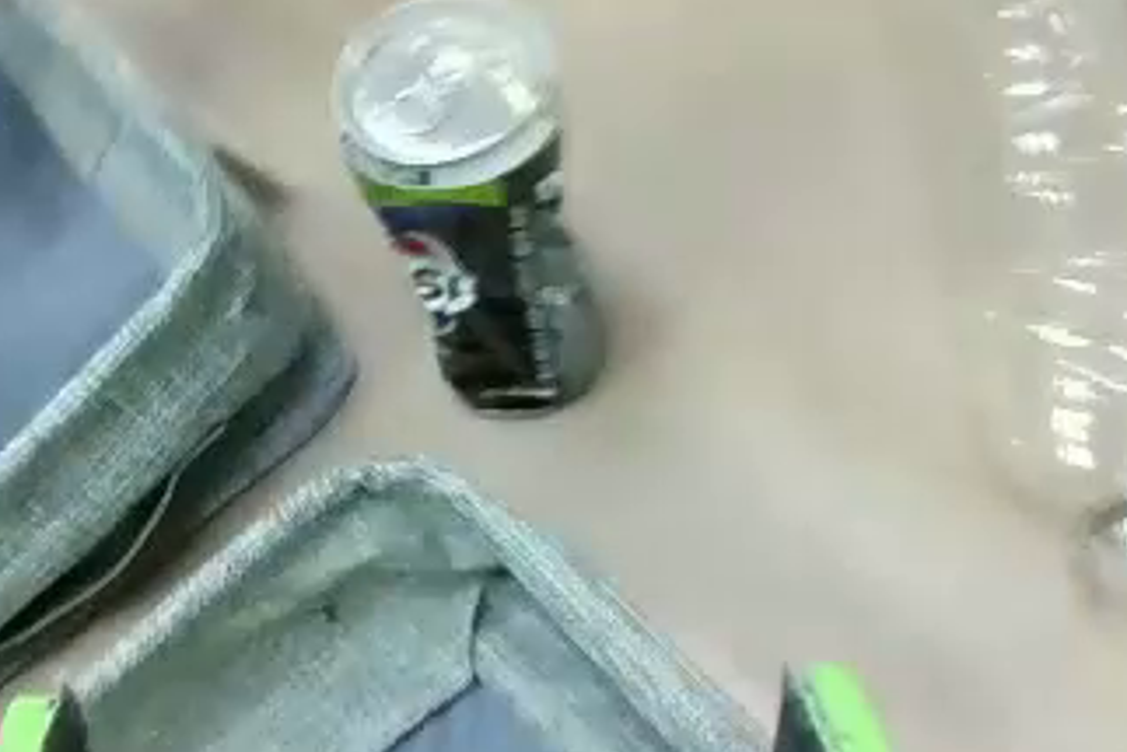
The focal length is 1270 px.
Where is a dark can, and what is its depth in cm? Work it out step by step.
Location: (463, 208)
Edge pixels: (378, 221), (561, 189)
Size in pixels = sqrt((561 - 378)**2 + (221 - 189)**2) = 186 px
Actual size ~ 4.7 cm
Distance from the camera = focal length * actual size / size in pixels = 1270 * 4.7 / 186 = 32.1 cm
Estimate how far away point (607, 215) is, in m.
0.420
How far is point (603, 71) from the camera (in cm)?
44.5
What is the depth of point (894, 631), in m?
0.339
